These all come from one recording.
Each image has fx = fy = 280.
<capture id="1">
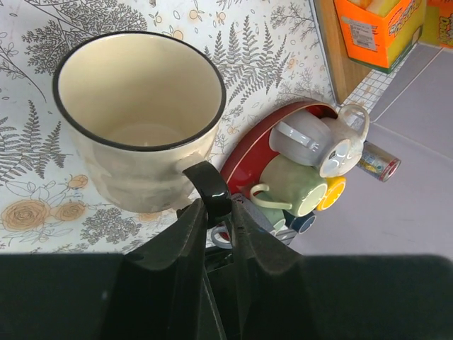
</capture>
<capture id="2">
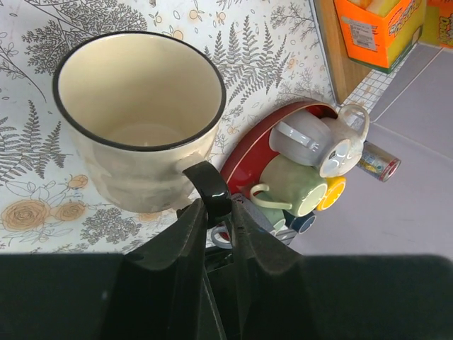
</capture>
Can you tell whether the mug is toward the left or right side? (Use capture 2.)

Left

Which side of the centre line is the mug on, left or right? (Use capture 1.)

Left

